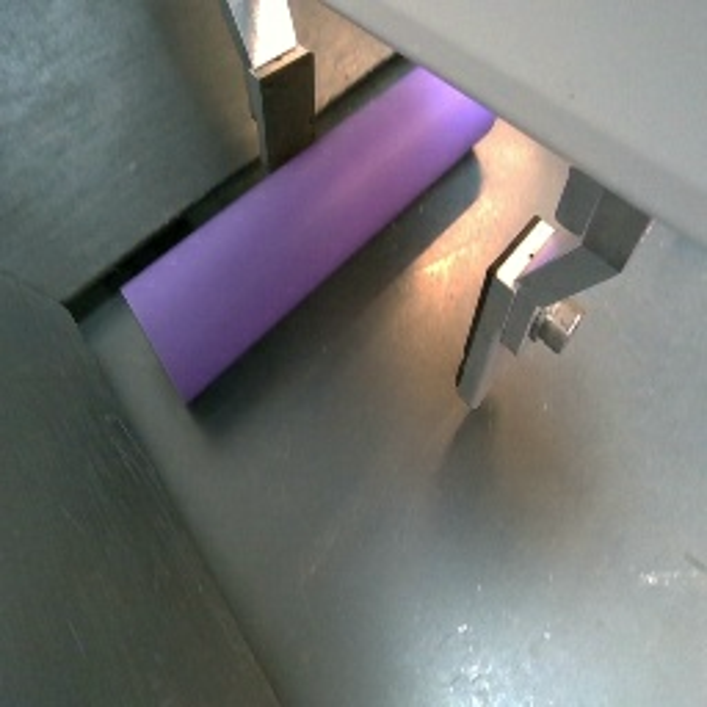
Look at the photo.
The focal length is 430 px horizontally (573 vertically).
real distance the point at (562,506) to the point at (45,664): 12 cm
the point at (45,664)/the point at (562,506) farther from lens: the point at (562,506)
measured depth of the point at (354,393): 14 cm
